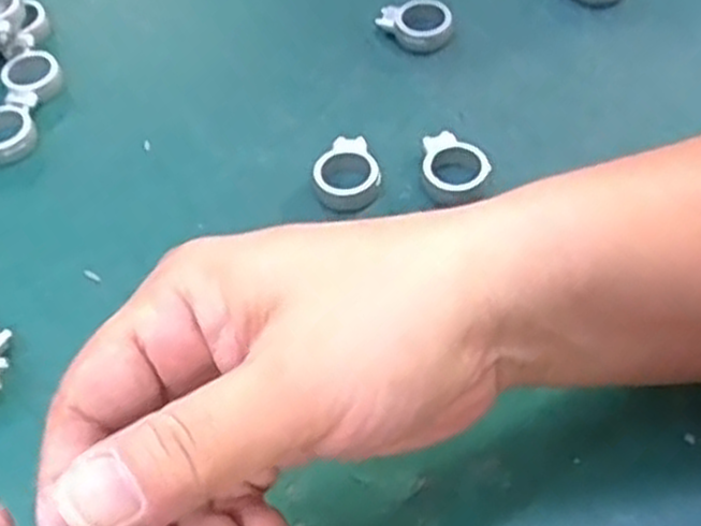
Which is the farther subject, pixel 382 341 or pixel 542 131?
pixel 542 131

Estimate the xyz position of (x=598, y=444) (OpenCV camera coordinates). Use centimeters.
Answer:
(8.0, 5.8, 27.6)

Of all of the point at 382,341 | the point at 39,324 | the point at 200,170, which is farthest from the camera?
the point at 200,170

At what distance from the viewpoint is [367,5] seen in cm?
41.0

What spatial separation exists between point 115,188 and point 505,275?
208 mm

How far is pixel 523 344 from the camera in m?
0.207

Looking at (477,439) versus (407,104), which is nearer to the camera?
(477,439)

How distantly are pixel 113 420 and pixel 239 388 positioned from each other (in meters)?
0.036

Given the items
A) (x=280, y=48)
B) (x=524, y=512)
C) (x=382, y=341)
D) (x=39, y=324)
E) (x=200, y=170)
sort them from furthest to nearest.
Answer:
(x=280, y=48) → (x=200, y=170) → (x=39, y=324) → (x=524, y=512) → (x=382, y=341)

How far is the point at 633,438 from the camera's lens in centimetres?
27.9

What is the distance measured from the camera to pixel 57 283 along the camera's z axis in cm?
32.6

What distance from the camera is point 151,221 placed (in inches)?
13.50

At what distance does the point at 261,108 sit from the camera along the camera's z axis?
14.77 inches

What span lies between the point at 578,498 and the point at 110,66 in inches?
10.70

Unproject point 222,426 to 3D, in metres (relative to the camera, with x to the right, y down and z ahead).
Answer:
(-0.026, 0.033, 0.173)

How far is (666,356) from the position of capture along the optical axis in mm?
227

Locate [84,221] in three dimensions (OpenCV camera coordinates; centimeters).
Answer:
(-10.7, -1.7, 34.5)

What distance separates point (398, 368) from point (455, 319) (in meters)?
0.018

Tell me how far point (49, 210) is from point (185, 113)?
7.2 cm

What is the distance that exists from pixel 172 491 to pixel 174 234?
18.0 cm

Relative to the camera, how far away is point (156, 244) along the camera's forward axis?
336 millimetres

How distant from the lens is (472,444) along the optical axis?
11.06 inches

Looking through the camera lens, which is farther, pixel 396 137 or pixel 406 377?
pixel 396 137
